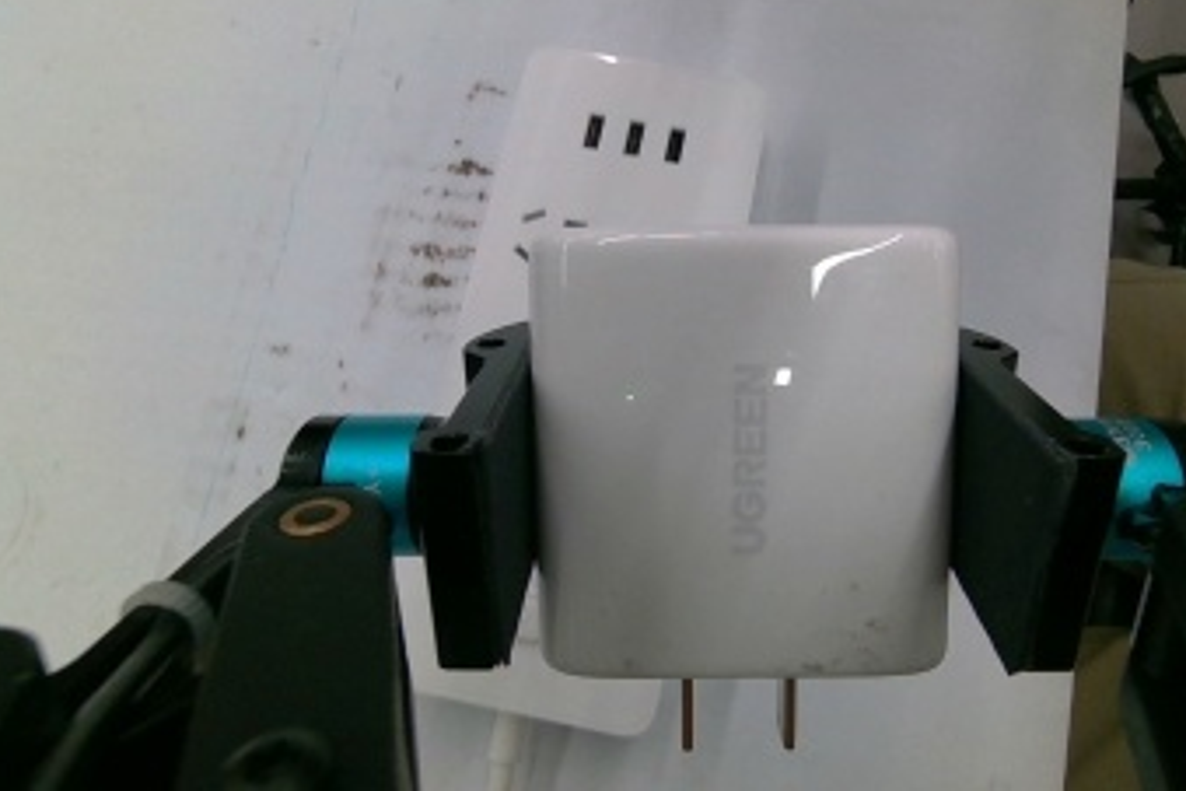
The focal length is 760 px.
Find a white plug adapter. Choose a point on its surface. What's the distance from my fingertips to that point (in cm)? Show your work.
Where the fingertips would meet: pixel (729, 421), depth ≈ 11.4 cm
White plug adapter: pixel (743, 348), depth ≈ 8.6 cm
Forward = object depth - fingertip depth = 8.6 - 11.4 = -2.8 cm
Right of the fingertips ≈ -0.1 cm
Down from the fingertips ≈ -1.0 cm
Total distance = sqrt(forward^2 + right^2 + down^2) = sqrt((-2.8)^2 + (-0.1)^2 + (-1.0)^2) = 3.0 cm
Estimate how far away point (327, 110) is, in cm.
29.2
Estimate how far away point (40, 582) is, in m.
0.257
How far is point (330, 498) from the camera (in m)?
0.073
